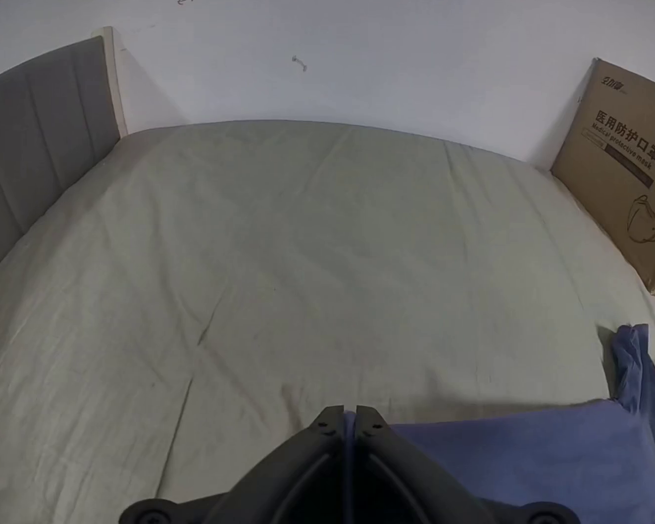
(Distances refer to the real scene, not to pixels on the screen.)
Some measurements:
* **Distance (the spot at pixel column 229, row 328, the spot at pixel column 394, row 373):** 16.5 cm
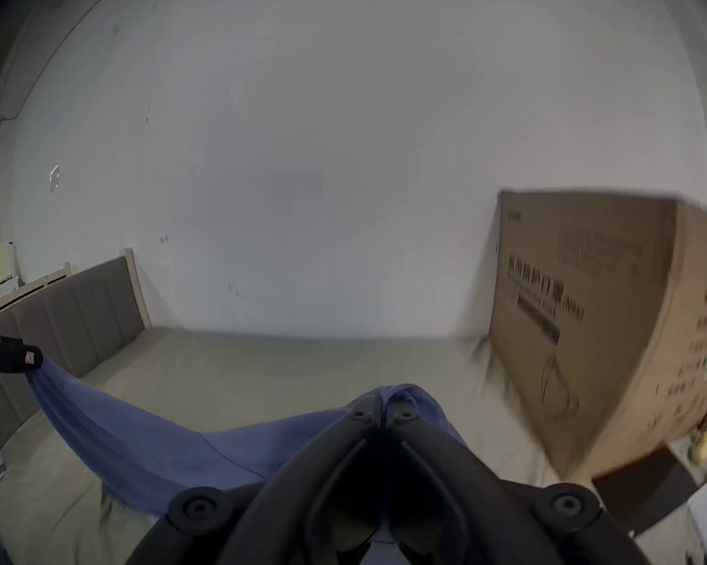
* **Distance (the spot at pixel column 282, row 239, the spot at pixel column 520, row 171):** 79.1 cm
